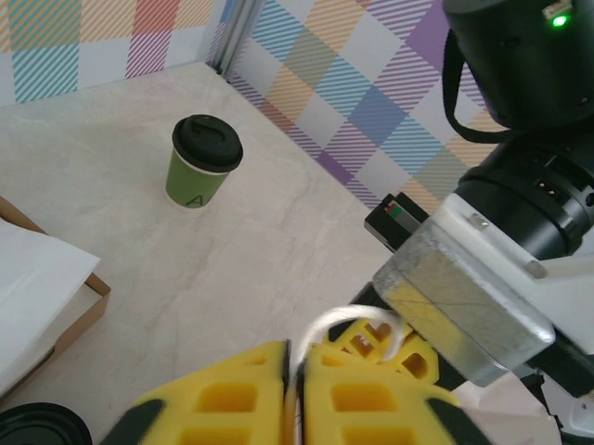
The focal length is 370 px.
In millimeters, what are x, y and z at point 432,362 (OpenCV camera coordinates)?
(59, 58, 151)

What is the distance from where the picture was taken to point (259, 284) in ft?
1.641

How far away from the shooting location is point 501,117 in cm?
15.5

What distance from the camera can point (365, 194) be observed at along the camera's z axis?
0.803 metres

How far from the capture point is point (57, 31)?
454 mm

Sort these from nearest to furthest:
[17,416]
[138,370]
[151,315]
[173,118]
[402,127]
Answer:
[17,416] → [138,370] → [151,315] → [173,118] → [402,127]

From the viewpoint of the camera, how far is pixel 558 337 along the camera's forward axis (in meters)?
0.091

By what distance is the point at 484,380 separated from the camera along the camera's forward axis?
3.95 inches

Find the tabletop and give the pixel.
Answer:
[278, 250]

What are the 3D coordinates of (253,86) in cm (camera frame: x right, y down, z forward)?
(-8.5, -30.6, 81.1)

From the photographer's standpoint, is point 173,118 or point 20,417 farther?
point 173,118

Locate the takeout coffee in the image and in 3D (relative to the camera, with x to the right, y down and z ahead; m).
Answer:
(202,162), at (-0.104, -0.071, 0.427)

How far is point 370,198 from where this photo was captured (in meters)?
0.802

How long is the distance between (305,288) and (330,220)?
0.163 meters

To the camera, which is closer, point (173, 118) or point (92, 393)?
point (92, 393)

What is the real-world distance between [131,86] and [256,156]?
23.7 centimetres

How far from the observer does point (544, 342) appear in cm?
8.7

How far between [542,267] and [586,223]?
0.082 metres

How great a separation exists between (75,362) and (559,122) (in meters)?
0.412
